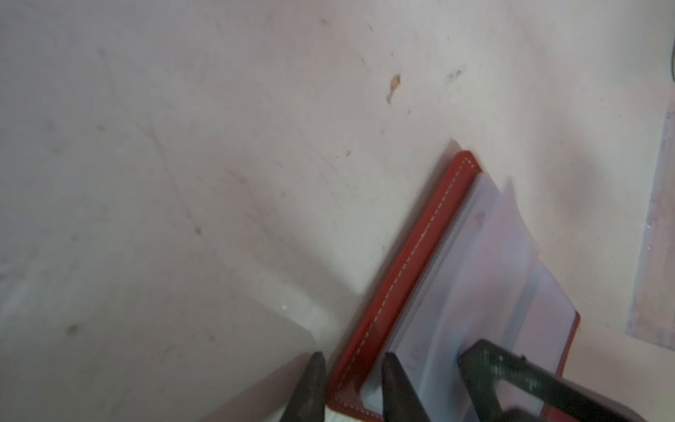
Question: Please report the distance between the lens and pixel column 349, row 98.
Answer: roughly 3.7 inches

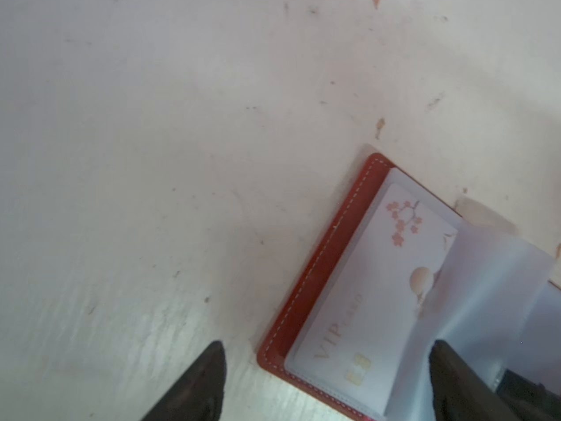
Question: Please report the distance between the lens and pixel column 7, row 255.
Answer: roughly 5.4 inches

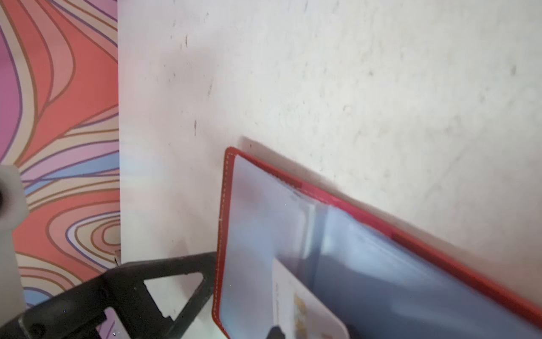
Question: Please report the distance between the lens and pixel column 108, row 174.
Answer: roughly 21.4 inches

